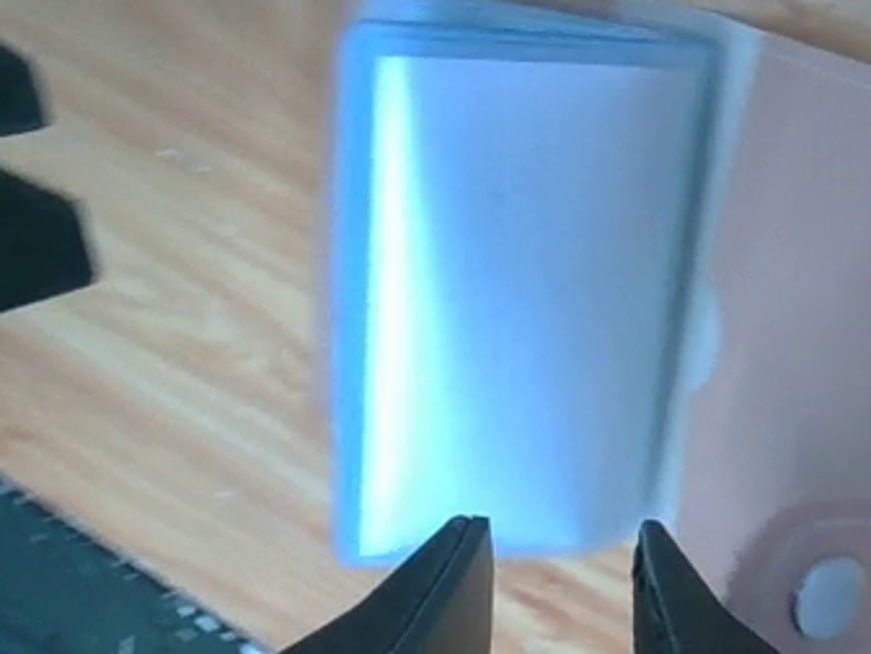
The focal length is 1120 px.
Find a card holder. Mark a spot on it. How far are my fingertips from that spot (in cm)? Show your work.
Where the fingertips would meet: at (552, 546), depth: about 14.9 cm
Card holder: at (657, 249), depth: about 20.7 cm
Forward = object depth - fingertip depth = 20.7 - 14.9 = 5.8 cm
Right of the fingertips: about 1.7 cm
Down from the fingertips: about -4.8 cm
Distance = sqrt(forward^2 + right^2 + down^2) = sqrt(5.8^2 + 1.7^2 + (-4.8)^2) = 7.7 cm
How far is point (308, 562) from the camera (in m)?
0.284
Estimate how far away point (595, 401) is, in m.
0.214
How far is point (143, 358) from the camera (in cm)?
28.6
